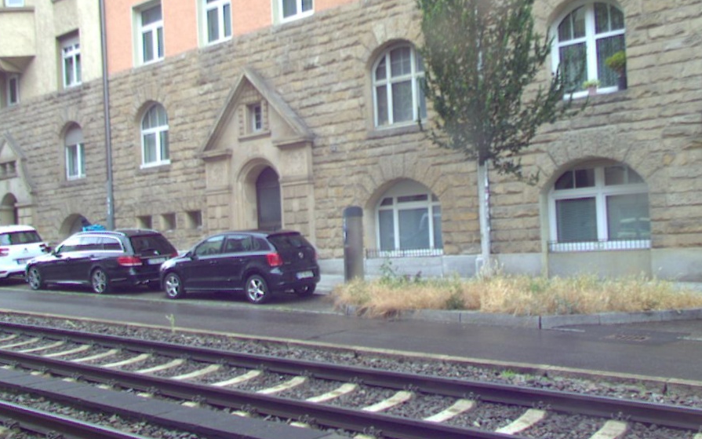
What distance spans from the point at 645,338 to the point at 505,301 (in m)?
2.24

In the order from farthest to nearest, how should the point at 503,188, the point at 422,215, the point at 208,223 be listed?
the point at 208,223, the point at 422,215, the point at 503,188

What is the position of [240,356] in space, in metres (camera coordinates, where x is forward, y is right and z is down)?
(8.89, -1.28, 1.52)

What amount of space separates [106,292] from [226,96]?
6868mm

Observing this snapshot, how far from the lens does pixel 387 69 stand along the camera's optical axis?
63.3ft

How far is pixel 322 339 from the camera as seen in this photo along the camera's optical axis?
10435 mm

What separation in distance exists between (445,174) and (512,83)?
523 cm

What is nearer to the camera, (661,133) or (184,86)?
(661,133)

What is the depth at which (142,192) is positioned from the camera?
24.8m

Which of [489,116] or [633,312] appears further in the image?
[489,116]

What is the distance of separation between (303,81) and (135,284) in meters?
6.77

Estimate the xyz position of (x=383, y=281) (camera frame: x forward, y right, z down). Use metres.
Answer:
(16.20, 0.65, 1.24)

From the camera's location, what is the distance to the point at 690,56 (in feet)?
48.7

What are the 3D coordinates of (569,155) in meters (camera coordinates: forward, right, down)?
(16.23, 4.43, -1.25)

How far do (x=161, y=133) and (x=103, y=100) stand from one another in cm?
306

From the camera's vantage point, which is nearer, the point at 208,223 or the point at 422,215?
the point at 422,215

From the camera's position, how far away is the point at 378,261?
19114mm

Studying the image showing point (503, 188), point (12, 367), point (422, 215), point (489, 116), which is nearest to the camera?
point (12, 367)

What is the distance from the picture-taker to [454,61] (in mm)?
12605

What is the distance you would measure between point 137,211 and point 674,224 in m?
16.3

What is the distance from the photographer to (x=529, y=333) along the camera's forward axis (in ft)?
37.9

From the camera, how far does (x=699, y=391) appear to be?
14.6 metres

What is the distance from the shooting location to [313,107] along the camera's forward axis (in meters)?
20.4
